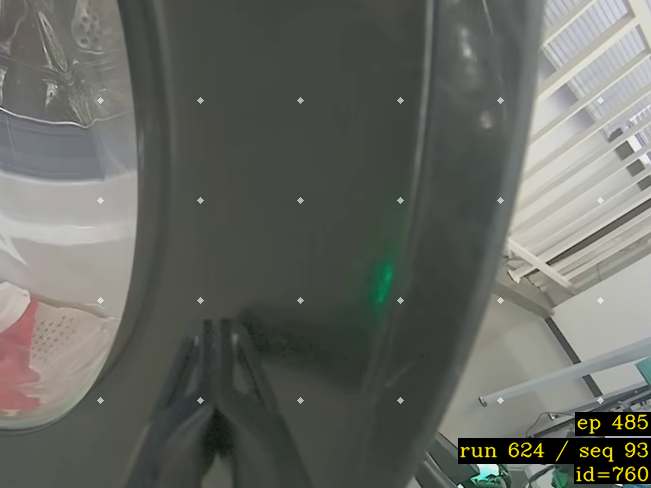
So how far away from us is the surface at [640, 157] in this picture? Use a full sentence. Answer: From the lens, the surface at [640, 157] is about 2.4 m away.
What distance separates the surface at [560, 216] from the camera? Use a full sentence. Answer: Seen from the camera, the surface at [560, 216] lies at a depth of 2.5 m.
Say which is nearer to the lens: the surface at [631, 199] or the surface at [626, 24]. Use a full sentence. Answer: Out of the surface at [631, 199] and the surface at [626, 24], closest to the camera is the surface at [626, 24].
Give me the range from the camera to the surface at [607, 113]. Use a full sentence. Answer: The depth of the surface at [607, 113] is 2.2 m.
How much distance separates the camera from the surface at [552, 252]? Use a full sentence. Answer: The surface at [552, 252] is at a depth of 2.7 m.
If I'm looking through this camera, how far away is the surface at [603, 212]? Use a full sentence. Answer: The depth of the surface at [603, 212] is 2.6 m.
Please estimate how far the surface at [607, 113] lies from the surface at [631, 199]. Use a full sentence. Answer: From the surface at [607, 113] to the surface at [631, 199] it is 0.6 m.
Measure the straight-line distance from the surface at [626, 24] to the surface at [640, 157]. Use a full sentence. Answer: The straight-line distance between the surface at [626, 24] and the surface at [640, 157] is 0.7 m.
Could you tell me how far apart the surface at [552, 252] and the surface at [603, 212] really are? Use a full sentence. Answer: The estimated distance from the surface at [603, 212] to the surface at [552, 252] is 0.3 m.
